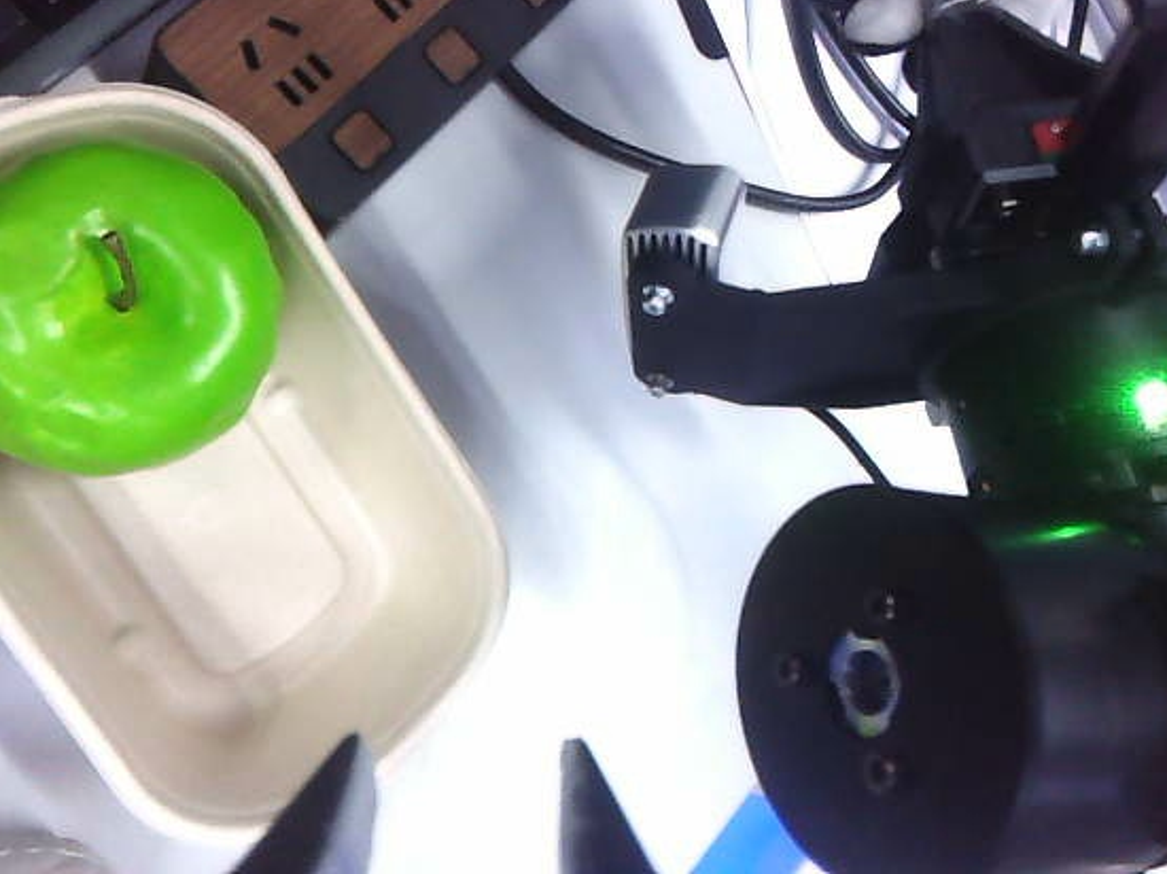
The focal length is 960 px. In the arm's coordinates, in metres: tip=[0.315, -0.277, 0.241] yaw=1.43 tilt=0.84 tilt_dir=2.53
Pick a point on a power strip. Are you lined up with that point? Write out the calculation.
Power strip: at (387, 5)
Going straight down, the gripper lands at: (194, 634)
Gap right in the picture ≈ 0.031 m
Gap up in the picture ≈ 0.186 m
Picture right, in the arm's axes = (cos(yaw), sin(yaw)) = (cos(1.43), sin(1.43)) = (0.140, 0.990)
Picture up, in the arm's axes = (-sin(yaw), cos(yaw)) = (-0.990, 0.140)
Move = gap right × picture right + gap up × picture up = 0.031 × (0.140, 0.990) + 0.186 × (-0.990, 0.140) = (-0.180, 0.057) m
Goal = tip + move = (0.315, -0.277) + (-0.180, 0.057) = (0.135, -0.220) m
Length of the move = √((-0.180)² + 0.057²) = 0.189 m
Lined up (within 0.02 m)? 0.189 ≥ 0.02, so no
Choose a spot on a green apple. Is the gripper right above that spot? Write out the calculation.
Green apple: at (100, 291)
Going straight down, the gripper lands at: (194, 634)
Gap right in the picture ≈ -0.036 m
Gap up in the picture ≈ 0.078 m
Picture right, in the arm's axes = (cos(yaw), sin(yaw)) = (cos(1.43), sin(1.43)) = (0.140, 0.990)
Picture up, in the arm's axes = (-sin(yaw), cos(yaw)) = (-0.990, 0.140)
Move = gap right × picture right + gap up × picture up = -0.036 × (0.140, 0.990) + 0.078 × (-0.990, 0.140) = (-0.082, -0.025) m
Goal = tip + move = (0.315, -0.277) + (-0.082, -0.025) = (0.233, -0.302) m
Length of the move = √((-0.082)² + (-0.025)²) = 0.086 m
Lined up (within 0.02 m)? 0.086 ≥ 0.02, so no
